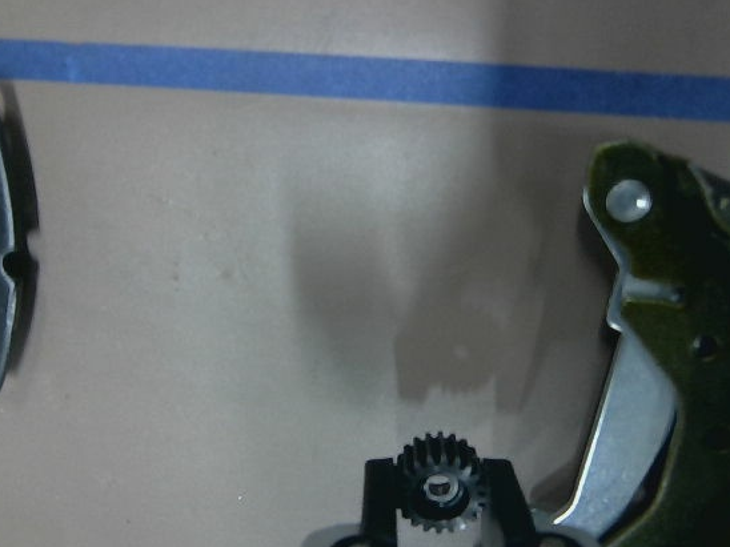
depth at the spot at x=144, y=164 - 0.17 m
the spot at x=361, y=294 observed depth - 0.17 m
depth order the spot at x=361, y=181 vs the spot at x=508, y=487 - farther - The spot at x=361, y=181
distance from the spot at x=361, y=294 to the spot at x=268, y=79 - 0.06 m
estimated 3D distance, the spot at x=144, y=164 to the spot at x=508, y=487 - 0.12 m
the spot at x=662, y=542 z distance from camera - 0.16 m
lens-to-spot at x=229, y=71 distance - 0.15 m
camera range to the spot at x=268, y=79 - 0.15 m
